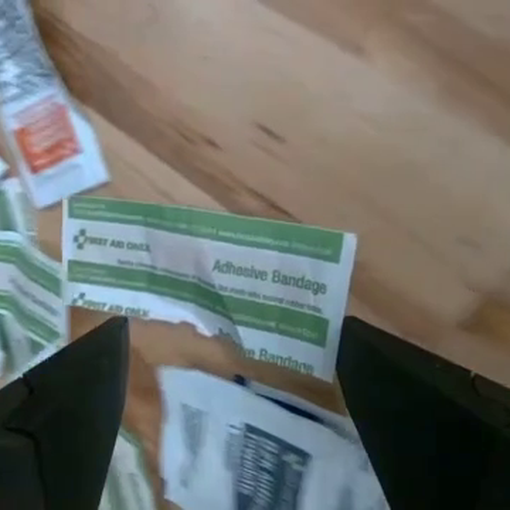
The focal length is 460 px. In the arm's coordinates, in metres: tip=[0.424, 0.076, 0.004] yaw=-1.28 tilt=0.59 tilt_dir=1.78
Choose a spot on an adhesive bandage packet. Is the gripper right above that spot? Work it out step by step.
Adhesive bandage packet: pixel (208, 281)
Going straight down, the gripper lands at: (255, 318)
Error right in the picture ≈ -0.013 m
Error up in the picture ≈ 0.008 m
Picture right, in the arm's axes = (cos(yaw), sin(yaw)) = (cos(-1.28), sin(-1.28)) = (0.287, -0.958)
Picture up, in the arm's axes = (-sin(yaw), cos(yaw)) = (0.958, 0.287)
Move = error right × picture right + error up × picture up = -0.013 × (0.287, -0.958) + 0.008 × (0.958, 0.287) = (0.004, 0.015) m
Goal = tip + move = (0.424, 0.076) + (0.004, 0.015) = (0.428, 0.091) m
Length of the move = √(0.004² + 0.015²) = 0.016 m
Lined up (within 0.02 m)? 0.016 < 0.02, so yes
